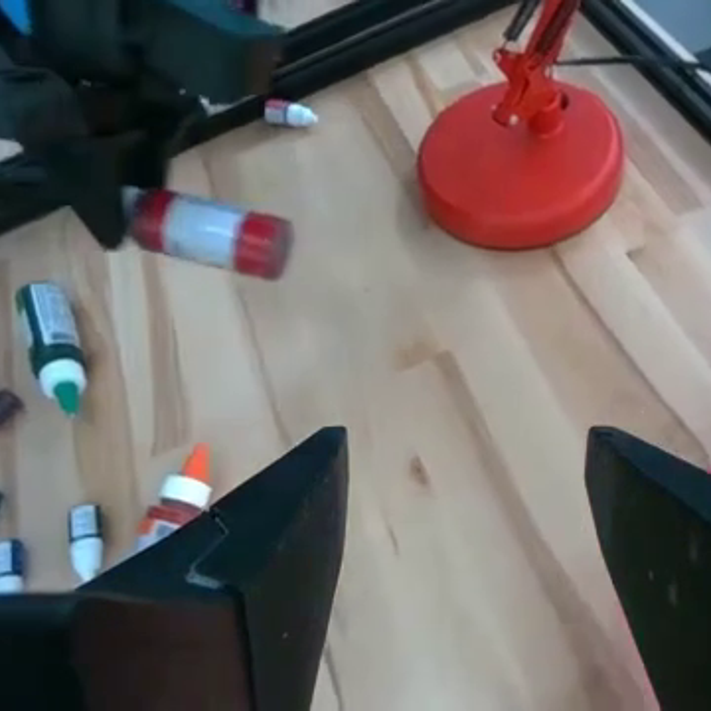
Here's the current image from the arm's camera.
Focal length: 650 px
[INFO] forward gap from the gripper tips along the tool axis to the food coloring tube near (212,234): 0.235 meters
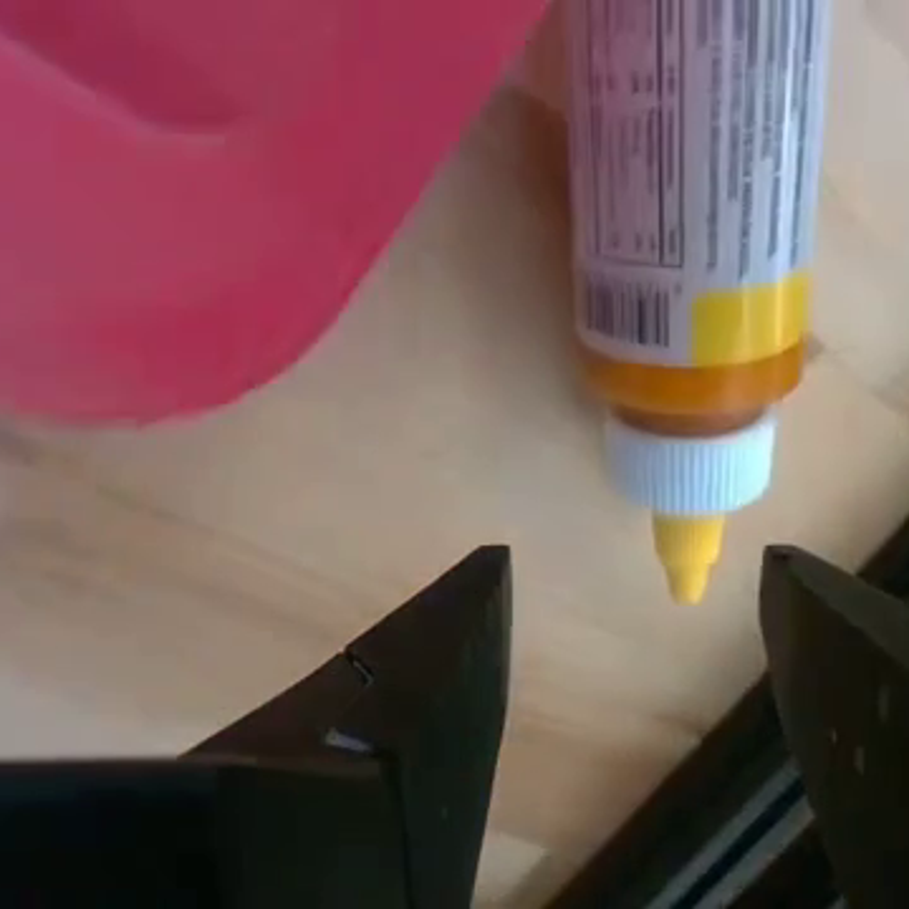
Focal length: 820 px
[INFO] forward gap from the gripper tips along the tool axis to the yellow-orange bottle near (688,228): 0.022 meters
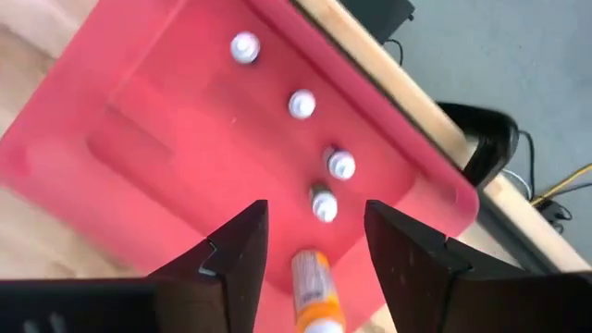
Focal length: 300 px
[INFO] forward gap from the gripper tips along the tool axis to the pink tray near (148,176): 0.132 meters
